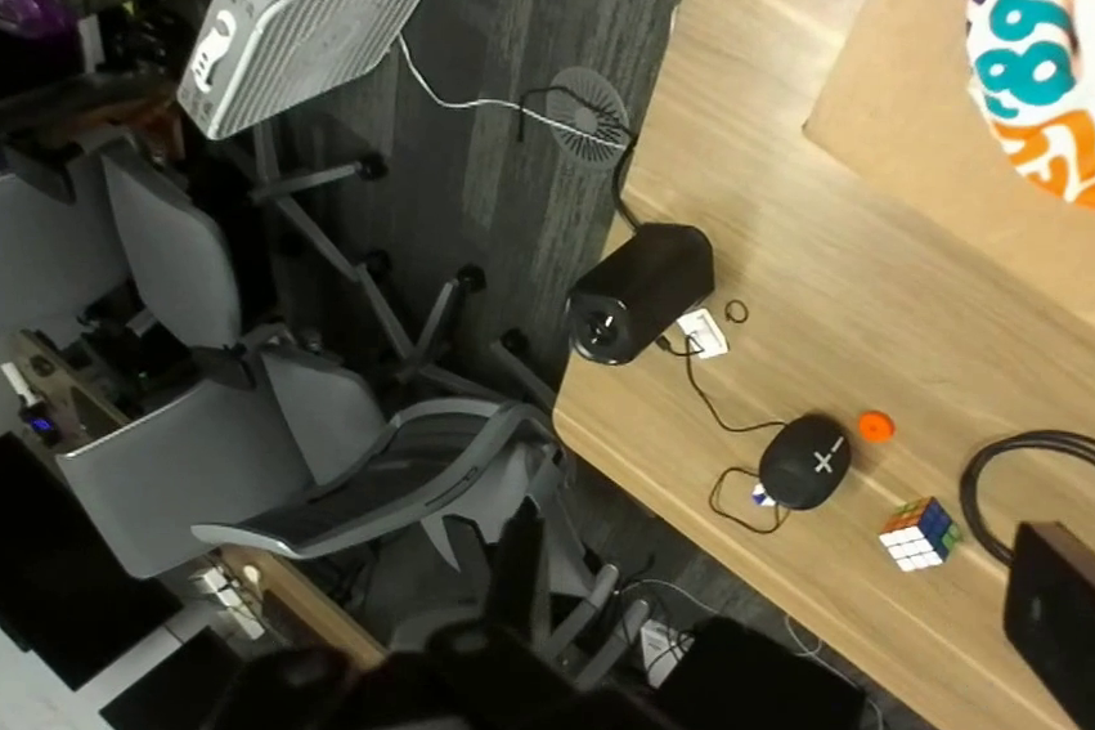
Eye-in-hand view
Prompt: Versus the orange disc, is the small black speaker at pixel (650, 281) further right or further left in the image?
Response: Left

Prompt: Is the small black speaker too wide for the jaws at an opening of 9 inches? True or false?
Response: False

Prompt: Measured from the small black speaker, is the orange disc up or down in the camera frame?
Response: Down

